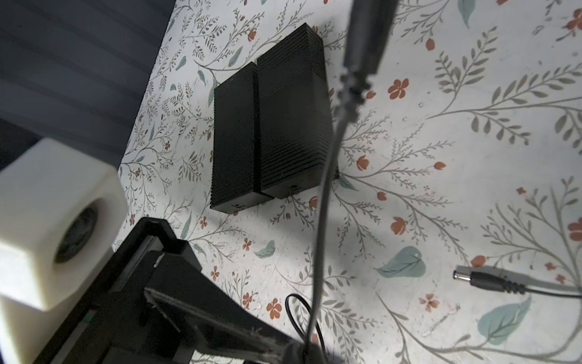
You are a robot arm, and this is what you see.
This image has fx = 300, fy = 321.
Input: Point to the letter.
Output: Not in frame.
Input: Are the camera and the point at column 175, row 146 separated by more than 40 in?
Output: No.
Input: At which pixel can you see the black ridged switch box, and how far away, in inches?
Output: column 270, row 113, 11.3 in
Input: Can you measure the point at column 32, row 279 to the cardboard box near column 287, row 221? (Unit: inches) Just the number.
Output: Not found.
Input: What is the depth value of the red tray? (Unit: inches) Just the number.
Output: No red tray in view.
